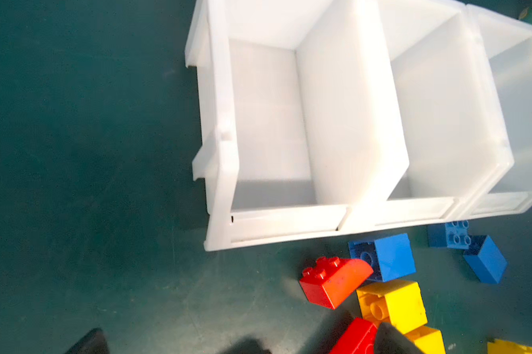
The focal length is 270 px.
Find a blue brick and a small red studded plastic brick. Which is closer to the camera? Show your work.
Blue brick: at (485, 259), depth ≈ 28.5 cm
Small red studded plastic brick: at (329, 282), depth ≈ 19.6 cm
Compare the depths: 19.6 < 28.5
Closer: small red studded plastic brick
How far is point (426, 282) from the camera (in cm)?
26.9
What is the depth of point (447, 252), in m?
0.287
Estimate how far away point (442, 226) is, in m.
0.271
